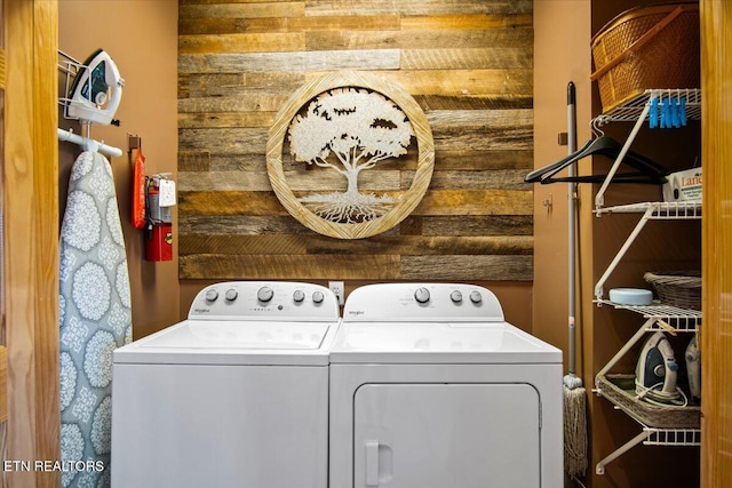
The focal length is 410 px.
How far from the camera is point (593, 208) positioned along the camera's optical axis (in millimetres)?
1474

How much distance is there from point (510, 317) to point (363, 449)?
44.8 inches

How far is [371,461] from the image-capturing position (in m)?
1.20

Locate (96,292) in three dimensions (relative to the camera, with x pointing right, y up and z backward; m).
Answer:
(-0.89, -0.16, -1.34)

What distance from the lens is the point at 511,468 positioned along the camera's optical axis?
1.21 metres

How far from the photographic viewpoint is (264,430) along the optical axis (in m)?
1.21

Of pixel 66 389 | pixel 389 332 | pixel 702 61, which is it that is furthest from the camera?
pixel 389 332

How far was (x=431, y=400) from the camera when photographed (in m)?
1.21

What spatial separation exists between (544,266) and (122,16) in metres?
2.10

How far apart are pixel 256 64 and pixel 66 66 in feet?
2.96

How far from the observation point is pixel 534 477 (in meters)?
1.22

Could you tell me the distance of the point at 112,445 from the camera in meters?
1.23

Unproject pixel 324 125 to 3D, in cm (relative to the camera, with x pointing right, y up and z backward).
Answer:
(-20, 58, -199)

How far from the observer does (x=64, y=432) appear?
1236 millimetres

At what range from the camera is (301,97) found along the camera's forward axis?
200cm

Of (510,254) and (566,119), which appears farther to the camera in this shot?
(510,254)

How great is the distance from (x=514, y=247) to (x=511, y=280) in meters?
0.17

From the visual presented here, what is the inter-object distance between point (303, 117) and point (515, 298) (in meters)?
1.39

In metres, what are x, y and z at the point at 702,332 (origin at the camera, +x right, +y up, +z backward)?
(0.88, -0.23, -1.06)

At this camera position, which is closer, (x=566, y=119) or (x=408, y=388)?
(x=408, y=388)

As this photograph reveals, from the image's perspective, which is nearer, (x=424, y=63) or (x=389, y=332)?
(x=389, y=332)

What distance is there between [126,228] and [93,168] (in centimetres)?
39

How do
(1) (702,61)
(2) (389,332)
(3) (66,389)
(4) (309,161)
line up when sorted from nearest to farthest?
1. (1) (702,61)
2. (3) (66,389)
3. (2) (389,332)
4. (4) (309,161)
